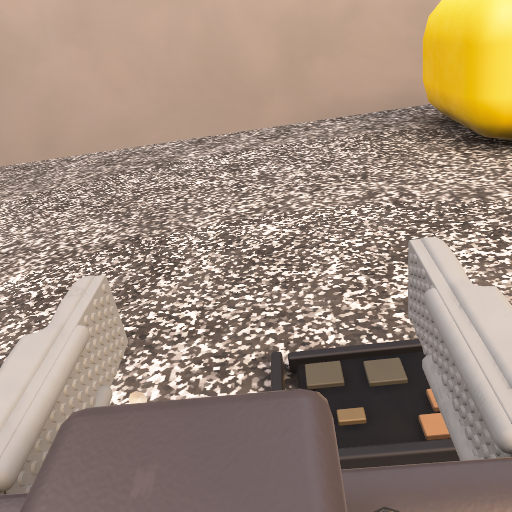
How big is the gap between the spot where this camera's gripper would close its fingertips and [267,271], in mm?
329

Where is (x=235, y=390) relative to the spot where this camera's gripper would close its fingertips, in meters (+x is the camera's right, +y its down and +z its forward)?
(-0.015, 0.080, 0.176)

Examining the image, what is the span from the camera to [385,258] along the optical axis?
0.474 metres

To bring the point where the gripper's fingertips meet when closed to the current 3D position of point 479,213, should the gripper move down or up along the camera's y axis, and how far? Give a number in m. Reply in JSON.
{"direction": "up", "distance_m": 0.059}

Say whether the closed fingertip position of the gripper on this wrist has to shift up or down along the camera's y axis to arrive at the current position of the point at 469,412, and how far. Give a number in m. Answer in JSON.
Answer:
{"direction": "down", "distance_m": 0.022}

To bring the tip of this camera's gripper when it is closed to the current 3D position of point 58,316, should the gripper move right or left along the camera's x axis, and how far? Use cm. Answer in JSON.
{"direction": "left", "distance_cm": 5.6}

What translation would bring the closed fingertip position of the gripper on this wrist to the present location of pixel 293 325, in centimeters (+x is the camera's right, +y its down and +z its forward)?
(2.9, 4.4, 23.6)

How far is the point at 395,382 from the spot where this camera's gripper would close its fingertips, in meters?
0.182

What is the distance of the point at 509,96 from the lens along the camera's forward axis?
0.674 meters

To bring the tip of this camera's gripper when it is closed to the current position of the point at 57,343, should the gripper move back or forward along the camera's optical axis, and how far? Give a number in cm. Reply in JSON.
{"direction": "back", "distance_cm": 3.3}

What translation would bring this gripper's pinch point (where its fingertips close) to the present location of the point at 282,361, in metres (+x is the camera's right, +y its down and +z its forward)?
(0.017, 0.061, 0.178)

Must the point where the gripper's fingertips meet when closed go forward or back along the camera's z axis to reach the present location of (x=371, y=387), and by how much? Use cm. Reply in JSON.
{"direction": "forward", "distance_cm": 14.8}

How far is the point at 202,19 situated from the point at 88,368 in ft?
5.463

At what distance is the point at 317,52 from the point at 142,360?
1.486m

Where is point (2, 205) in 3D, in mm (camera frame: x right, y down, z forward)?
(-453, -90, 867)

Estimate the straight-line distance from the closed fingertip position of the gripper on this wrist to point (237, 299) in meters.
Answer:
0.289

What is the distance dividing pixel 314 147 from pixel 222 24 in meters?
0.907

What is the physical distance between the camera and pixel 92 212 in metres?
0.750

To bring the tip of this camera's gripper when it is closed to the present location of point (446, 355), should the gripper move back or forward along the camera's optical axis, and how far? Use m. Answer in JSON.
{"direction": "back", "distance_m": 0.040}

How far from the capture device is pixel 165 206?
723 millimetres
